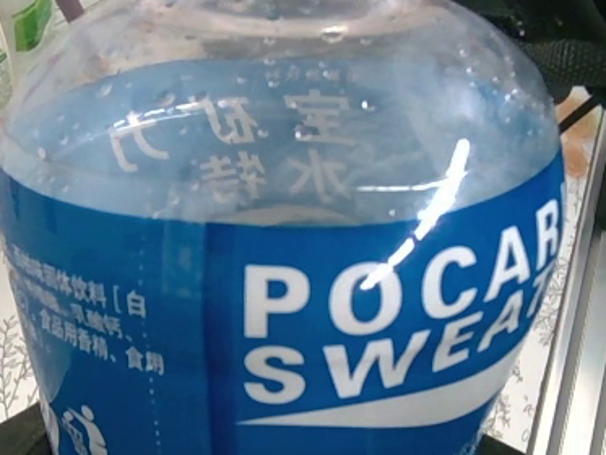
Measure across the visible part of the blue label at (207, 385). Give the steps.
Physical size ≈ 5.1 cm
Edges: (42, 389), (506, 380)
Apparent size = sqrt((506 - 42)^2 + (389 - 380)^2) = 464 px
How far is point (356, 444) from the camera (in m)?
0.060
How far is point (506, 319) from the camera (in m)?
0.062
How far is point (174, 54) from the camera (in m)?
0.063
